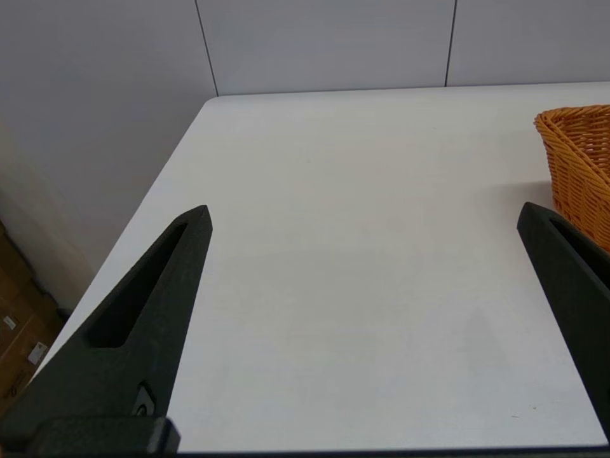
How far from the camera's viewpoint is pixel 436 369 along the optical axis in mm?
298

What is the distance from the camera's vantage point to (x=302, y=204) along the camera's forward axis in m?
0.47

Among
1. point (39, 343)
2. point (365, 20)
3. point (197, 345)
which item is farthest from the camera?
point (39, 343)

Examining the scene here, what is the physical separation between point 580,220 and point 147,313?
399 millimetres

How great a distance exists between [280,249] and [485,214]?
0.736ft

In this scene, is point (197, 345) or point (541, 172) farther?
point (541, 172)

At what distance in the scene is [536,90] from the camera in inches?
26.35

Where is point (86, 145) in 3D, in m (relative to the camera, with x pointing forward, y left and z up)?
(0.809, 0.409, 0.157)

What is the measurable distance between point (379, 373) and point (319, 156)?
1.053 feet

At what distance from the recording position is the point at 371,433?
26.8cm

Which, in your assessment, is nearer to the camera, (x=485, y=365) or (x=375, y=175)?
(x=485, y=365)

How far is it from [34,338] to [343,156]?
3.271 ft

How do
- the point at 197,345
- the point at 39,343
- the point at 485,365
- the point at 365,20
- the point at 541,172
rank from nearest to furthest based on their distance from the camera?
the point at 485,365, the point at 197,345, the point at 541,172, the point at 365,20, the point at 39,343

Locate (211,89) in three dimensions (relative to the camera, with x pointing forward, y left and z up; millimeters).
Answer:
(722, 159, 240)

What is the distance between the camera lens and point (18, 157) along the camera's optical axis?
0.85 m

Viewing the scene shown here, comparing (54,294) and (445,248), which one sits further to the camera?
(54,294)

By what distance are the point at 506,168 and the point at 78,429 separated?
0.53 m

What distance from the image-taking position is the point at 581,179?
0.33 metres

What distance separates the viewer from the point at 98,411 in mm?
66

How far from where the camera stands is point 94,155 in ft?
2.70

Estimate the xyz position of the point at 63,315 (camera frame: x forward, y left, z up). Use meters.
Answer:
(1.191, 0.665, -0.239)

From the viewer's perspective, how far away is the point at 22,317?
1.06 metres

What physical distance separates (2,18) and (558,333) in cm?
85.6
